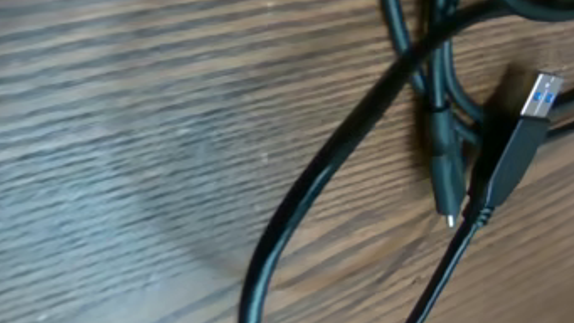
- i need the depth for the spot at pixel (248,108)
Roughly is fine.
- Approx. 13 cm
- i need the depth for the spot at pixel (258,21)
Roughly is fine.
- Approx. 12 cm
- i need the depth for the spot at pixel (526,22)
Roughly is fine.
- Approx. 15 cm
